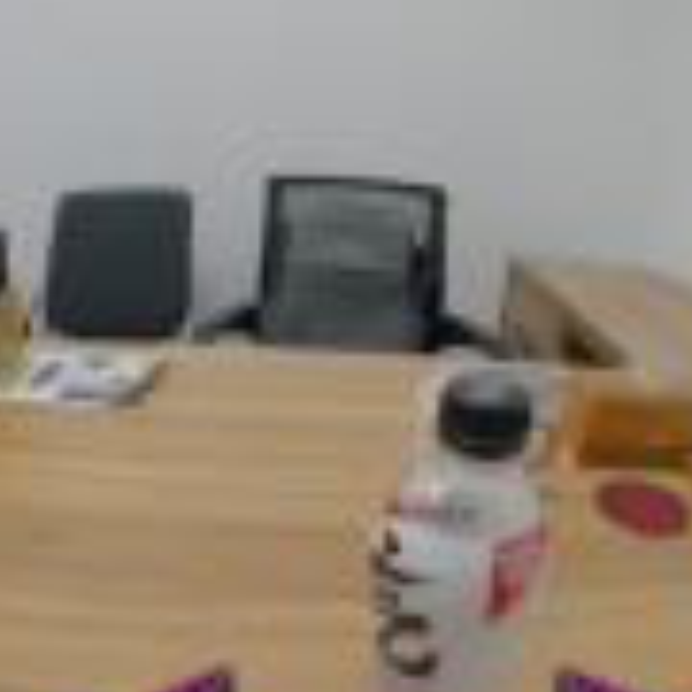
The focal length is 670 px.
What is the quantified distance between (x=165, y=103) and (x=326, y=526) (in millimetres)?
1561

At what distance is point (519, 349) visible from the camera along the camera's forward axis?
1.45 meters

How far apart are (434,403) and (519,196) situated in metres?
1.49

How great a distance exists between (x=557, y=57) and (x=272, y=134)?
32.48 inches

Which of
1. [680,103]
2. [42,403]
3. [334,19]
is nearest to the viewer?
[42,403]

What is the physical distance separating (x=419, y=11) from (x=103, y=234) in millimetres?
1016

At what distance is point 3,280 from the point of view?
2.323 ft

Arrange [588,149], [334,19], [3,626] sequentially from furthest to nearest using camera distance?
1. [588,149]
2. [334,19]
3. [3,626]

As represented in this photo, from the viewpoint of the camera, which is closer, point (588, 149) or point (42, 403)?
point (42, 403)

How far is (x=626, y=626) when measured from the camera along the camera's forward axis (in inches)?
15.51

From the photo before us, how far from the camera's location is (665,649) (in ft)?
1.22

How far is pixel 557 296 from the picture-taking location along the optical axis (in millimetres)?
1238

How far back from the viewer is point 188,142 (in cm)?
177.4

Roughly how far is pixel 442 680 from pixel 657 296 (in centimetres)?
132.8

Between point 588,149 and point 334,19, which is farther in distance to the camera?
point 588,149

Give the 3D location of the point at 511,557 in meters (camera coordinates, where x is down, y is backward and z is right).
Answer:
(0.068, -0.205, 0.053)

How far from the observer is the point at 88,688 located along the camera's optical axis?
318 millimetres

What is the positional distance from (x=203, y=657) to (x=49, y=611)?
0.11m

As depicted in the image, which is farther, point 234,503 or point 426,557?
point 234,503

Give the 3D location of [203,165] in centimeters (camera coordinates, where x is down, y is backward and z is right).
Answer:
(-50.6, -179.5, -39.6)

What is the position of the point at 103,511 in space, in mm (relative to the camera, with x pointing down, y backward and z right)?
(122, -487, -190)

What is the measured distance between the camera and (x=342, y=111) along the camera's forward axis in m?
1.77

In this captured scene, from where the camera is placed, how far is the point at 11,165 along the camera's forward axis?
1.75 m
